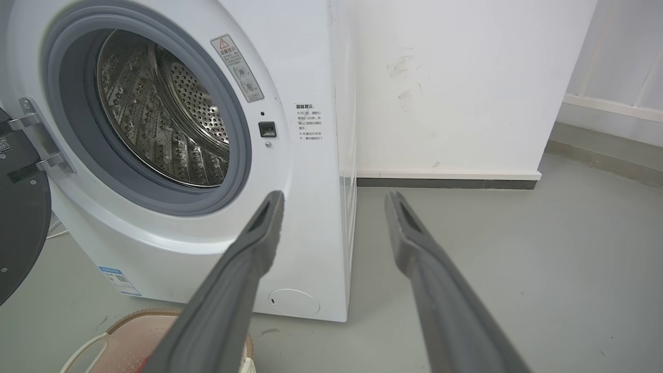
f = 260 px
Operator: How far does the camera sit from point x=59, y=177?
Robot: 45.3 cm from the camera.
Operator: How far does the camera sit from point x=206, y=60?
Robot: 31.5 cm from the camera.
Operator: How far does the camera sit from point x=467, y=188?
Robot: 99.3 cm from the camera.
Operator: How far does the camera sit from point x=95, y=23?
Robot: 30.5 cm from the camera.
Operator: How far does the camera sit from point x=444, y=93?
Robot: 82.5 cm from the camera.
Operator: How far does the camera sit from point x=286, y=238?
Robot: 44.2 cm from the camera.
